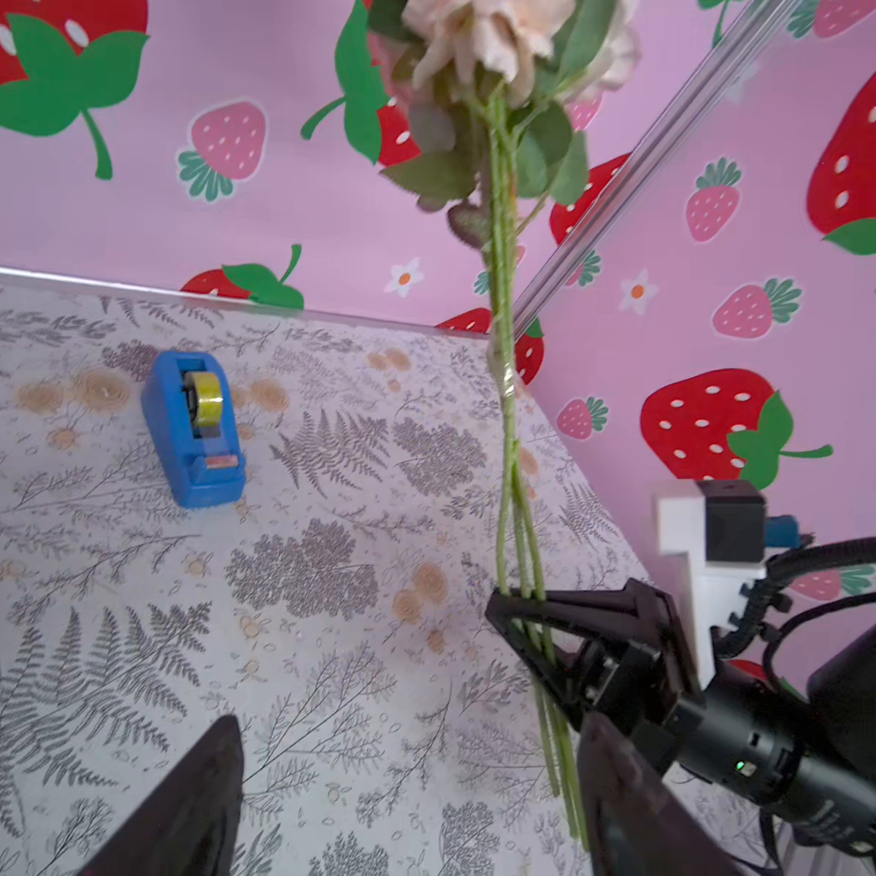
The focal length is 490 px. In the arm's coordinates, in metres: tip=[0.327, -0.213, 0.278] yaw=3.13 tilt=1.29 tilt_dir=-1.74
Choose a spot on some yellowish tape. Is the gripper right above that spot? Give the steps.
Yellowish tape: pixel (202, 381)
Where the gripper would land: below the picture
Error right in the picture ≈ -0.081 m
Error up in the picture ≈ 0.277 m
Picture right, in the arm's axes = (cos(yaw), sin(yaw)) = (cos(3.13), sin(3.13)) = (-1.000, 0.012)
Picture up, in the arm's axes = (-sin(yaw), cos(yaw)) = (-0.012, -1.000)
Move = error right · picture right + error up · picture up = -0.081 · (-1.000, 0.012) + 0.277 · (-0.012, -1.000) = (0.078, -0.278) m
Goal = tip + move = (0.327, -0.213) + (0.078, -0.278) = (0.405, -0.491) m
Distance to move = √(0.078² + (-0.278)²) = 0.289 m
Lined up (within 0.02 m)? 0.289 ≥ 0.02, so no
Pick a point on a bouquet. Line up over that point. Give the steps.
Bouquet: pixel (485, 65)
Where the gripper would land: below the picture
Error right in the picture ≈ -0.010 m
Error up in the picture ≈ 0.205 m
Picture right, in the arm's axes = (cos(yaw), sin(yaw)) = (cos(3.13), sin(3.13)) = (-1.000, 0.012)
Picture up, in the arm's axes = (-sin(yaw), cos(yaw)) = (-0.012, -1.000)
Move = error right · picture right + error up · picture up = -0.010 · (-1.000, 0.012) + 0.205 · (-0.012, -1.000) = (0.008, -0.205) m
Goal = tip + move = (0.327, -0.213) + (0.008, -0.205) = (0.335, -0.418) m
Distance to move = √(0.008² + (-0.205)²) = 0.205 m
Lined up to begin with (within 0.02 m)? 0.205 ≥ 0.02, so no
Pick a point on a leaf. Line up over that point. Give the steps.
Leaf: pixel (109, 62)
Where the gripper would land: below the picture
Error right in the picture ≈ -0.208 m
Error up in the picture ≈ 0.393 m
Picture right, in the arm's axes = (cos(yaw), sin(yaw)) = (cos(3.13), sin(3.13)) = (-1.000, 0.012)
Picture up, in the arm's axes = (-sin(yaw), cos(yaw)) = (-0.012, -1.000)
Move = error right · picture right + error up · picture up = -0.208 · (-1.000, 0.012) + 0.393 · (-0.012, -1.000) = (0.203, -0.395) m
Goal = tip + move = (0.327, -0.213) + (0.203, -0.395) = (0.530, -0.608) m
Distance to move = √(0.203² + (-0.395)²) = 0.444 m
Lined up to begin with (within 0.02 m)? 0.444 ≥ 0.02, so no
